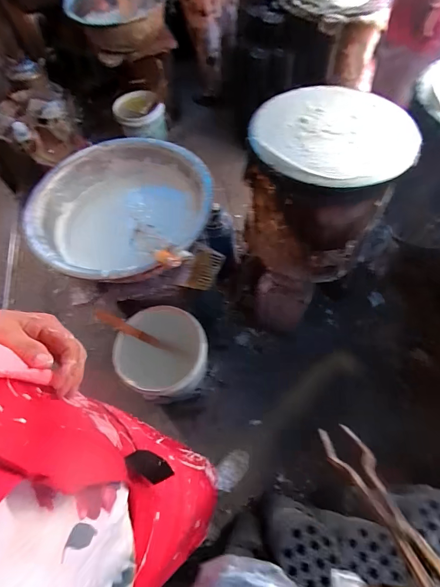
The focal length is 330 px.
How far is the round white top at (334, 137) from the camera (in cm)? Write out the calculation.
Edge pixels: (249, 121), (418, 158)
Actual size ≈ 40.2 cm
Size in pixels = √((418 - 249)² + (158 - 121)²) = 173 px
Distance = focal length · actual size / size in pixels = 330 · 40.2 / 173 = 76.7 cm
